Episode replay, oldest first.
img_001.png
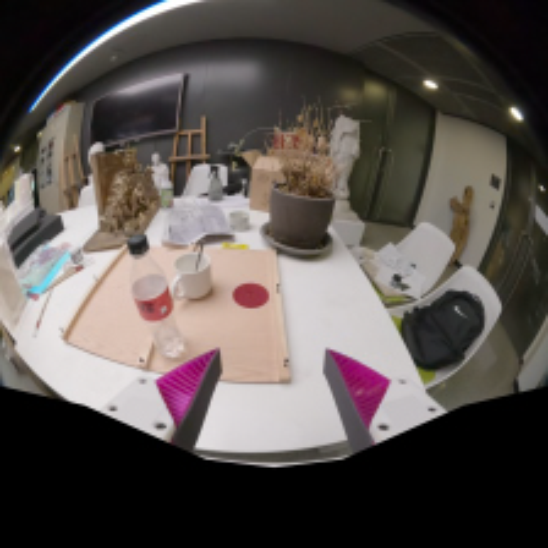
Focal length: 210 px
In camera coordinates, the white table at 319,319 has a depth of 49.5 centimeters.
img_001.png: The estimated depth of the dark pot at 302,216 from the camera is 63.6 centimeters.
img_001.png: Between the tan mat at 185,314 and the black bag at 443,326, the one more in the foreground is the tan mat.
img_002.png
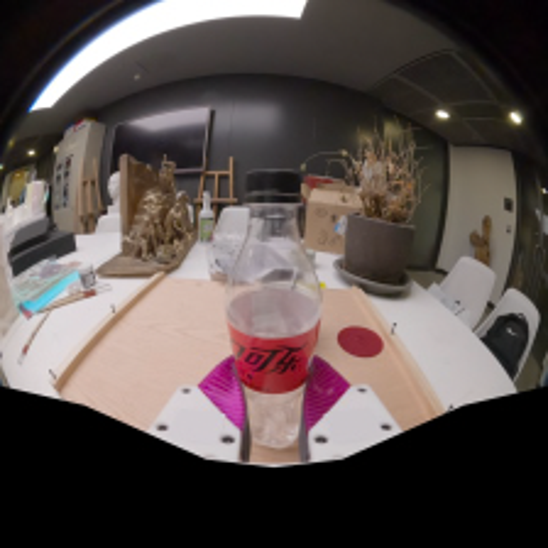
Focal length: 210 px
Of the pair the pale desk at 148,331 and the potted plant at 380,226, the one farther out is the potted plant.
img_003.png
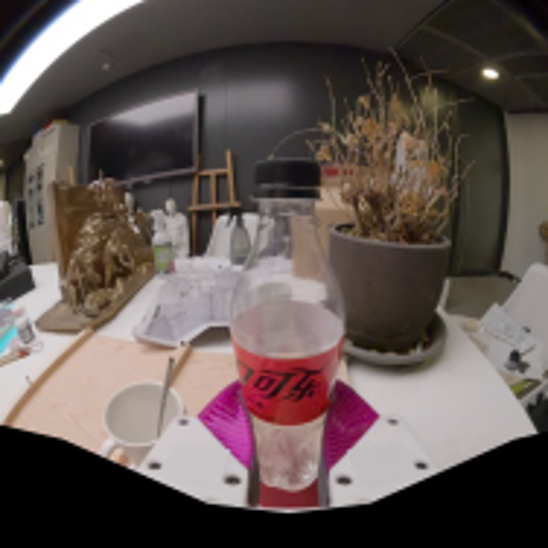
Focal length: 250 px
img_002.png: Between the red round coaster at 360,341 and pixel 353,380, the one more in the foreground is pixel 353,380.
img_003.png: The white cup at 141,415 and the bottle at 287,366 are 24.0 centimeters apart.
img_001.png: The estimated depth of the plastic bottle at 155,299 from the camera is 27.5 centimeters.
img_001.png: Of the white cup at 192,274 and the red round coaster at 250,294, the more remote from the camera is the red round coaster.
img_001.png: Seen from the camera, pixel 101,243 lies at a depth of 61.3 centimeters.
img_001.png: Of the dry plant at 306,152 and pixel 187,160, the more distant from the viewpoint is pixel 187,160.
